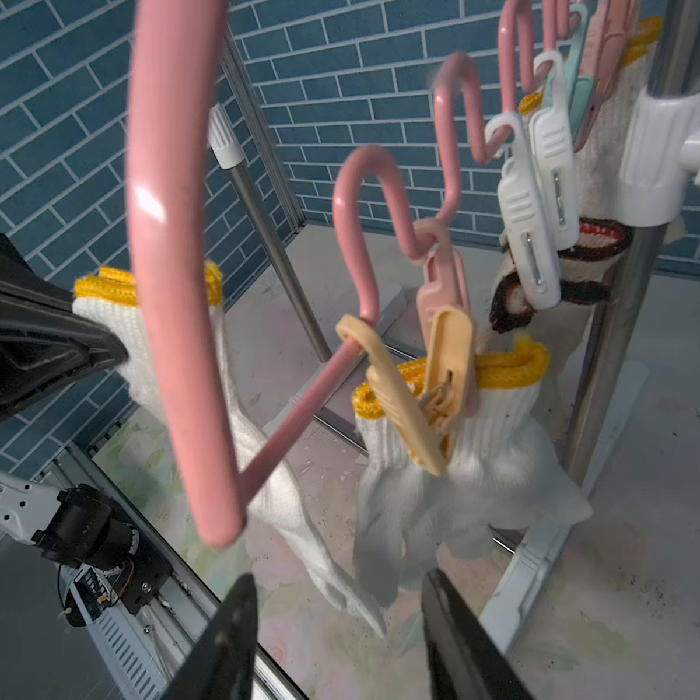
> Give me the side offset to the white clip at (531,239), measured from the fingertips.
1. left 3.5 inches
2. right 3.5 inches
2. right 3.5 inches
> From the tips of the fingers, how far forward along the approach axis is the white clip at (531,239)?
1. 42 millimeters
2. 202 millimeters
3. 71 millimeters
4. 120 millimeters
4. 120 millimeters
